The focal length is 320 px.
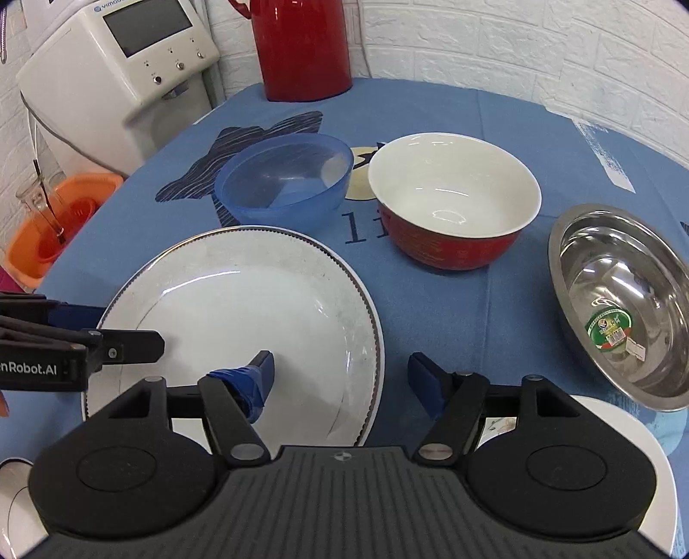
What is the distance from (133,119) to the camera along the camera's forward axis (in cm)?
38.9

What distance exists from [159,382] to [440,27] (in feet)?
1.748

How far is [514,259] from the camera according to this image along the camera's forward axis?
0.667 ft

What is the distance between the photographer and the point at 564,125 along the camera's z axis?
341 millimetres

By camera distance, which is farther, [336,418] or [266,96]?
[266,96]

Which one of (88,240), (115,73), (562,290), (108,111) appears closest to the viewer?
(562,290)

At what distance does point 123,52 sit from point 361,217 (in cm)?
45.2

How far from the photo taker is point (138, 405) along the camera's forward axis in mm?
70

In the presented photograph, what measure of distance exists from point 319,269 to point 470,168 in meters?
0.135

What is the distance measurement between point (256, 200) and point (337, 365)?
0.513 feet

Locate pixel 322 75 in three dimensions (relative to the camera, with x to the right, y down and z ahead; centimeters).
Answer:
(-3.1, -28.9, 38.5)

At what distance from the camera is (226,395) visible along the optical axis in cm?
8.0

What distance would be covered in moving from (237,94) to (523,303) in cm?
53.6

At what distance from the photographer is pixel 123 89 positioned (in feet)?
1.066

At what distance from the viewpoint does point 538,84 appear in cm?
36.5

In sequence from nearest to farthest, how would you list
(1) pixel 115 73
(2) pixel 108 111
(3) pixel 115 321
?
(3) pixel 115 321, (1) pixel 115 73, (2) pixel 108 111

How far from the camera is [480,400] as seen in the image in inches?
3.01

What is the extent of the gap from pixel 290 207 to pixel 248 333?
7.7 cm

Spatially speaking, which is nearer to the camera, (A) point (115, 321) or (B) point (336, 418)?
(B) point (336, 418)

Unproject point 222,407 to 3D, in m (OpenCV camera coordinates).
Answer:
(-0.031, 0.032, 0.073)

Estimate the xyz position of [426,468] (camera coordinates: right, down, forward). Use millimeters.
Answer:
(15, 35, 52)

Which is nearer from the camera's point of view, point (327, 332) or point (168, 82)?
point (327, 332)

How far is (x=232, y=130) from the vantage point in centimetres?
36.7
